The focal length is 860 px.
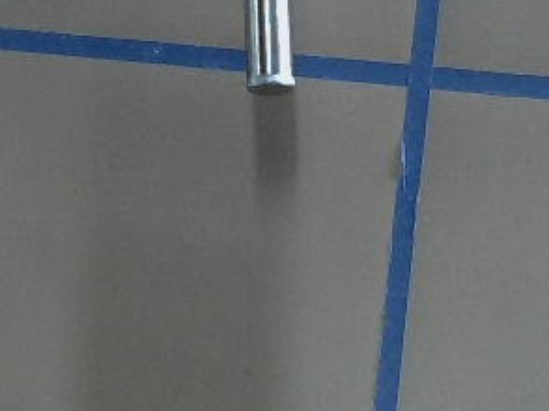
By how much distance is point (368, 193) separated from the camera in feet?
1.255

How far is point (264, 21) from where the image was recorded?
0.331 m

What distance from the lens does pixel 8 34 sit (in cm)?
40.1

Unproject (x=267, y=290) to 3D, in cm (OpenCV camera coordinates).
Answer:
(-0.3, 3.8, 38.7)

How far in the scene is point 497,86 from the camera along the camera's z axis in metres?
0.376

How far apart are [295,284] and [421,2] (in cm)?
13.7

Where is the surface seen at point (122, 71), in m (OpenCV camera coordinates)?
(-0.069, -0.061, 0.395)

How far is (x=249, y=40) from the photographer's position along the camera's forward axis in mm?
335

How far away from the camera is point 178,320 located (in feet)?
1.286

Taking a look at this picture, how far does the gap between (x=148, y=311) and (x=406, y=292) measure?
0.116 metres

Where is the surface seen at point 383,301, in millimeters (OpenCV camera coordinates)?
(49, 43, 382)

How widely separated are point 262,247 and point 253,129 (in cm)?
5.3

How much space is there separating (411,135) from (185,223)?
0.109m

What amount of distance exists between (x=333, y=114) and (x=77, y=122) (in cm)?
11.6

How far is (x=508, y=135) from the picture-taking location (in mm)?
376

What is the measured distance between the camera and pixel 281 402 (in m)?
0.387

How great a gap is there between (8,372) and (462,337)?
0.675 ft

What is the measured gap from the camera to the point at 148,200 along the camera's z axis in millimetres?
393
